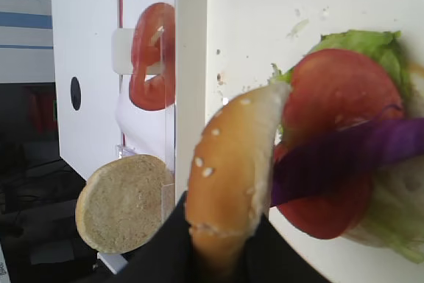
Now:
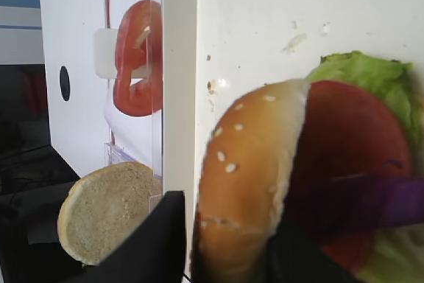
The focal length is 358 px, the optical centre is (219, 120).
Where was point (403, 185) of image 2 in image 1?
[396, 128]
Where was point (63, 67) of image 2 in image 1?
[74, 78]
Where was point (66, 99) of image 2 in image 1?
[77, 108]
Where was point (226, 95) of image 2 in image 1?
[234, 85]
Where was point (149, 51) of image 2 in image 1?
[162, 49]
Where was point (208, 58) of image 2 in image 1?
[218, 52]
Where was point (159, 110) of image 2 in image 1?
[171, 105]
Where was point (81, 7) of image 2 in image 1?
[94, 19]
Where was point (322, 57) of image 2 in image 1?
[322, 36]
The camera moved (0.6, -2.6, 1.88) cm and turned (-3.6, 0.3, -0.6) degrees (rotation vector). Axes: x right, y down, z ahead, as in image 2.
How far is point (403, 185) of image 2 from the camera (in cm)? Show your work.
Same point in image 1: (396, 128)
Lens distortion: small
With the camera's turn undone = (396, 128) rotated by (3.6, -0.3, 0.6) degrees = (394, 107)
Disparity in y = 107 - 185 = -78 px
Pixels from centre = 107 - 120 = -13 px
Depth = (focal length * move down - pixels from centre * move ahead) / disparity = (358 * (-2.6) - (-13) * 1.88) / (-78) = (-930.8 - (-24.44)) / (-78) = -906.36 / (-78) = 11.6 cm
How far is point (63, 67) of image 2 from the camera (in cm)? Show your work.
Same point in image 1: (74, 78)
Lens distortion: small
With the camera's turn undone = (74, 78) rotated by (3.6, -0.3, 0.6) degrees = (71, 53)
Disparity in y = 53 - 67 = -14 px
Pixels from centre = 53 - 120 = -67 px
Depth = (focal length * move down - pixels from centre * move ahead) / disparity = (358 * (-2.6) - (-67) * 1.88) / (-14) = (-930.8 - (-125.96)) / (-14) = -804.84 / (-14) = 57.5 cm
